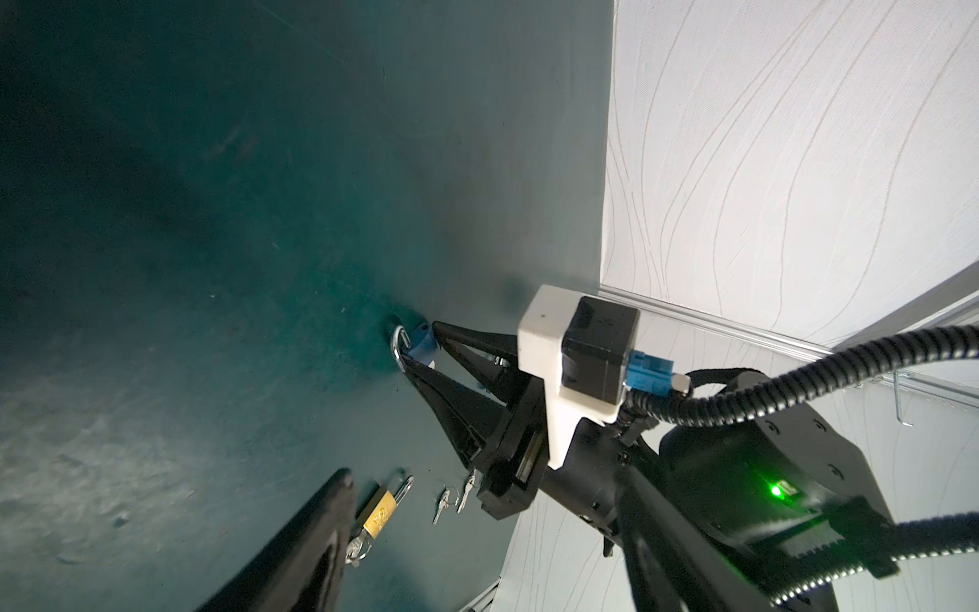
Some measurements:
Operator: In 'the brass padlock at (372, 519) is ___ the camera than the key at (467, 489)', which phrase, farther from or closer to, would make the sentence wrong?
Robot: farther from
Operator: If you convert top-origin pixel y to y-up coordinates using y' = height - y, which has the smaller y', the brass padlock at (372, 519) or the blue padlock at (423, 349)?
Robot: the brass padlock
Operator: If the photo were read like a map with north at the top, which of the brass padlock at (372, 519) or the blue padlock at (423, 349) would be further north?
Robot: the blue padlock
